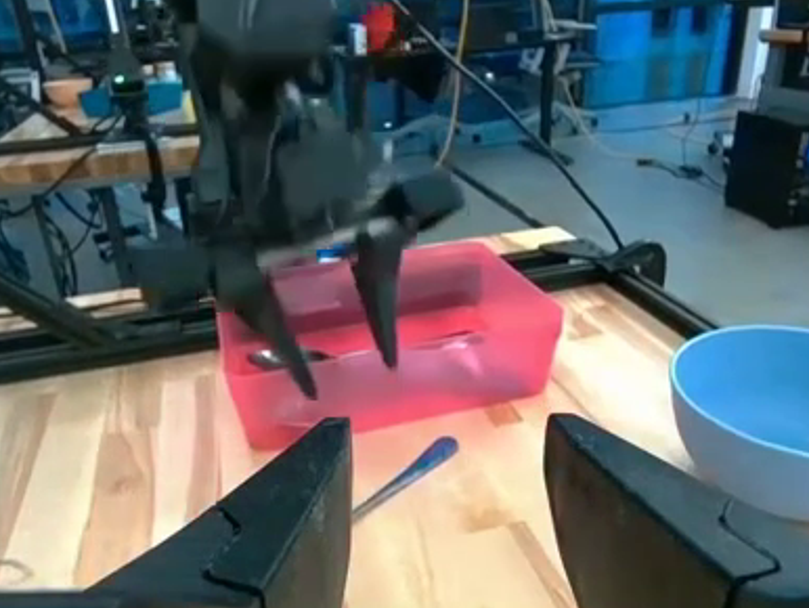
Is the pink bin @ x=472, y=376 inside 20 cm of the manipulator's finger tips? Write 1 for yes and 0 for no. 0
